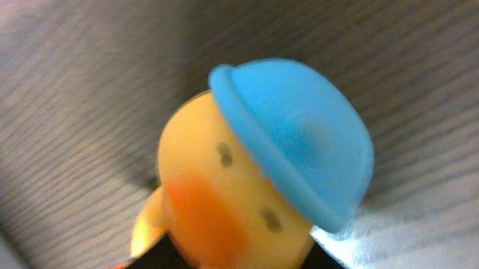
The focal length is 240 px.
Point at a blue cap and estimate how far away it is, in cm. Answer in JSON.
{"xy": [295, 122], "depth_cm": 7.8}
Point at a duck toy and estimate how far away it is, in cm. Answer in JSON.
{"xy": [265, 161], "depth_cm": 7.1}
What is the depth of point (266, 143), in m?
0.07
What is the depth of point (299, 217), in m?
0.07
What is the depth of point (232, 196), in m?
0.07
